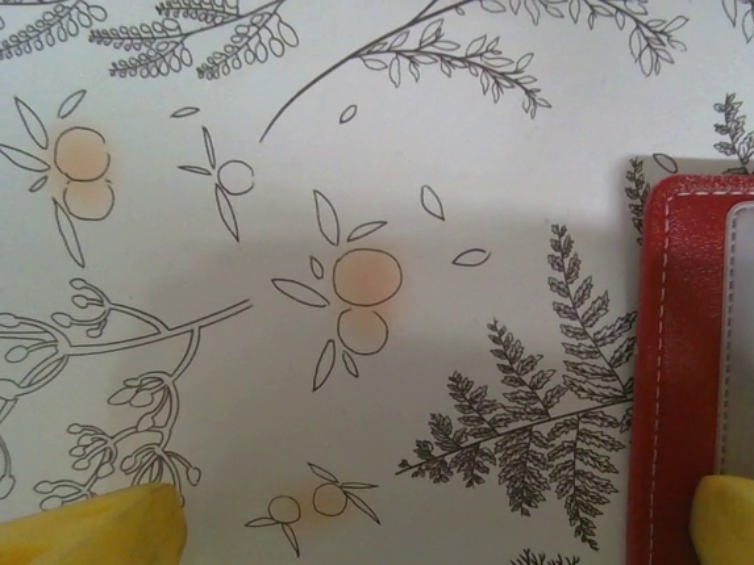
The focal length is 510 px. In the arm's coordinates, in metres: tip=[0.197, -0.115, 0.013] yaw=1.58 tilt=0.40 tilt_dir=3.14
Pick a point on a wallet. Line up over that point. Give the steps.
Wallet: pixel (738, 373)
Going straight down, the gripper lands at: (435, 494)
Offset right in the image ~ 0.055 m
Offset up in the image ~ 0.023 m
Image right, in the arm's axes = (cos(yaw), sin(yaw)) = (cos(1.58), sin(1.58)) = (-0.009, 1.000)
Image up, in the arm's axes = (-sin(yaw), cos(yaw)) = (-1.000, -0.009)
Move = offset right * image right + offset up * image up = 0.055 * (-0.009, 1.000) + 0.023 * (-1.000, -0.009) = (-0.023, 0.055) m
Goal = tip + move = (0.197, -0.115) + (-0.023, 0.055) = (0.174, -0.060) m
Distance to move = sqrt((-0.023)**2 + 0.055**2) = 0.060 m
Lined up to begin with (within 0.02 m)? 0.060 >= 0.02, so no
